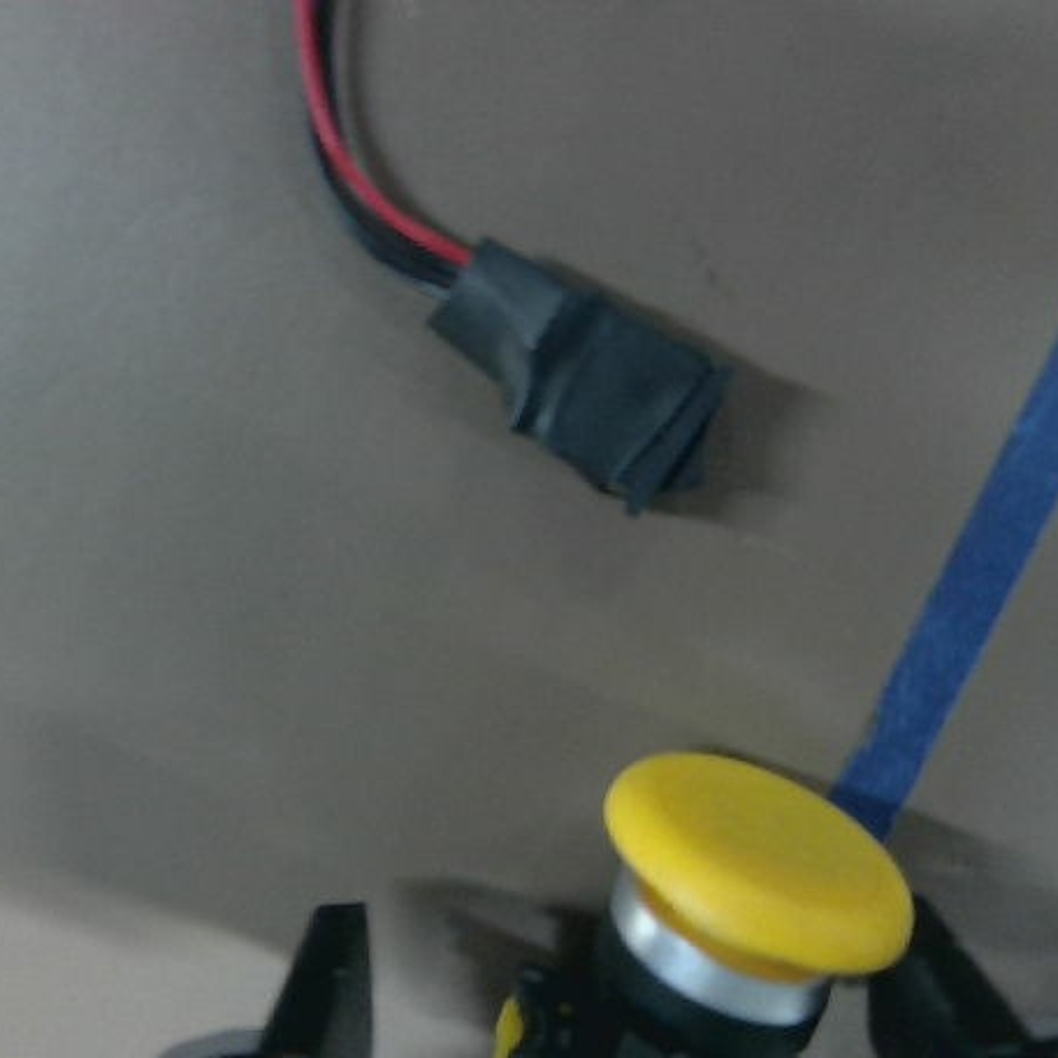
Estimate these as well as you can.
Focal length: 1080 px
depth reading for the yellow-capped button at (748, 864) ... 0.12 meters
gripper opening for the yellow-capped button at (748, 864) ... 0.04 meters
